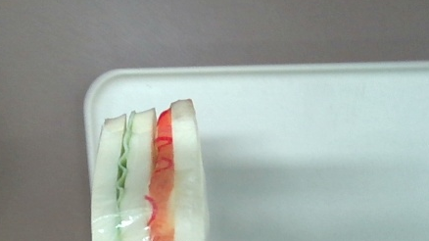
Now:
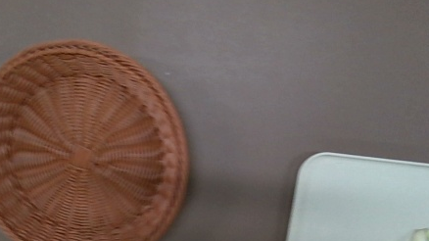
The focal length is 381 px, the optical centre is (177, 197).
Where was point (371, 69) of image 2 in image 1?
out of view
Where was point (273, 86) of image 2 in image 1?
out of view
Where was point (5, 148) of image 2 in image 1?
out of view
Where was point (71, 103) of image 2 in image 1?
out of view
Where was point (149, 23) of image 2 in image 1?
out of view
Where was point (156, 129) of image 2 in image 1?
out of view
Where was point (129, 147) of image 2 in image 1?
out of view
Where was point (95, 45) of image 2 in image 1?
out of view
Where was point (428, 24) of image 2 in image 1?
out of view
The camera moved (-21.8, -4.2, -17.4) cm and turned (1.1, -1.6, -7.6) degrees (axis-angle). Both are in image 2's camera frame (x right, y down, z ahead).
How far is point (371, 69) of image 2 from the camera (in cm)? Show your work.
Match in image 1: out of view, so can't triangulate
Depth by eye ≈ 46.9 cm
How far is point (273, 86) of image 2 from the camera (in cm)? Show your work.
Match in image 1: out of view, so can't triangulate
Depth by eye ≈ 48.6 cm
